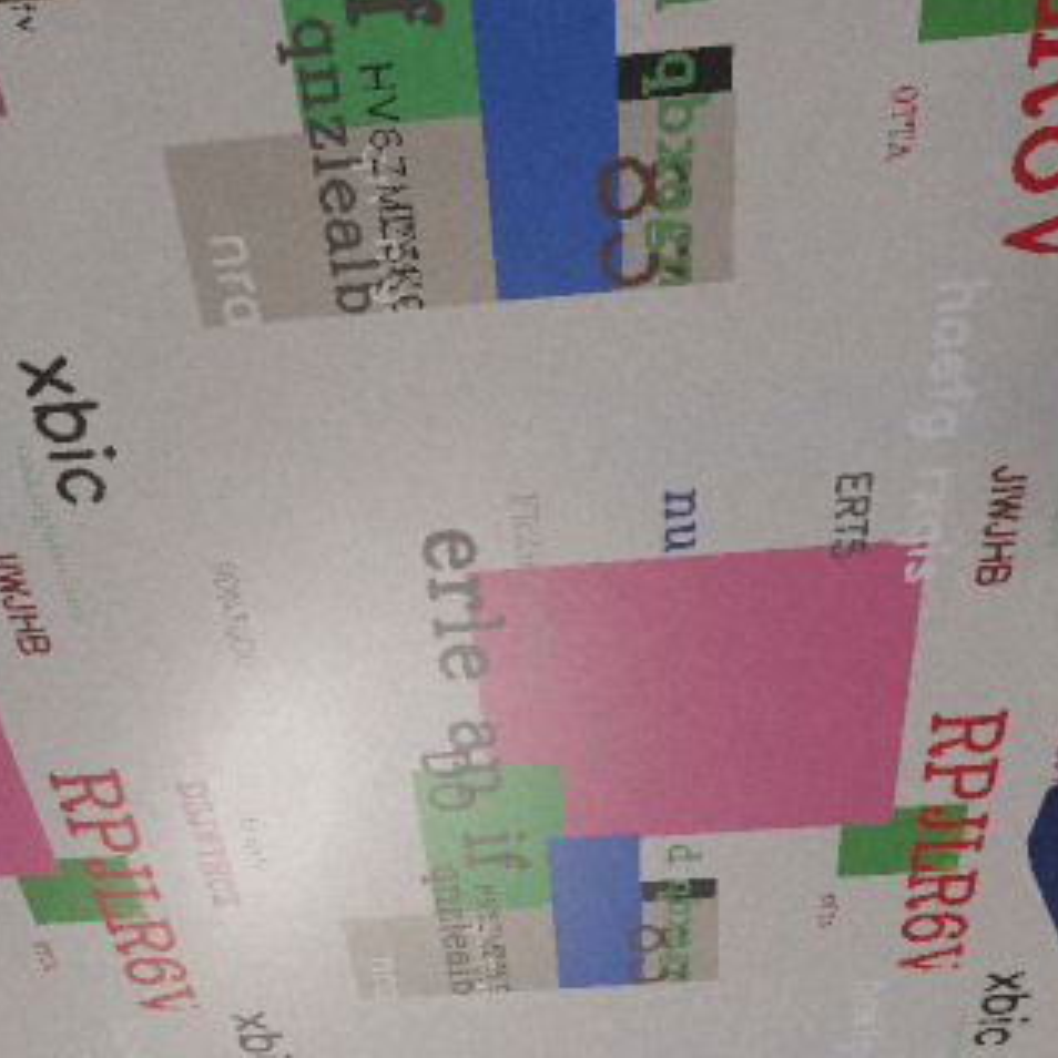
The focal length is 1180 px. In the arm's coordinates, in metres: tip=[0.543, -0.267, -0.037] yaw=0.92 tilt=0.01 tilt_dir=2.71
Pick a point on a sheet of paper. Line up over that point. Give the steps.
Sheet of paper: pixel (477, 480)
Spot straight below the gripper: (457, 647)
Gap right in the image ≈ 0.001 m
Gap up in the image ≈ 0.021 m
Image right, in the arm's axes = (cos(yaw), sin(yaw)) = (cos(0.92), sin(0.92)) = (0.606, 0.796)
Image up, in the arm's axes = (-sin(yaw), cos(yaw)) = (-0.796, 0.606)
Move = gap right × image right + gap up × image up = 0.001 × (0.606, 0.796) + 0.021 × (-0.796, 0.606) = (-0.016, 0.014) m
Target = tip + move = (0.543, -0.267) + (-0.016, 0.014) = (0.527, -0.253) m
Distance to move = √((-0.016)² + 0.014²) = 0.021 m
Lined up before the move (within 0.02 m)? 0.021 ≥ 0.02, so no
